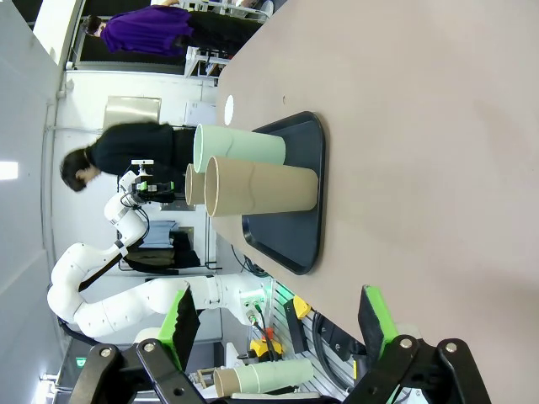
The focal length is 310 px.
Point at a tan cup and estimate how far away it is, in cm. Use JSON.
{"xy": [240, 187], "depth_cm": 39.1}
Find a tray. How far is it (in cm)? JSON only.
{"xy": [287, 236], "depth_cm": 54.6}
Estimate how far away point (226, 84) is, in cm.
96.7
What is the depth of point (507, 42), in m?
0.174
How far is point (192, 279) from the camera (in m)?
0.931
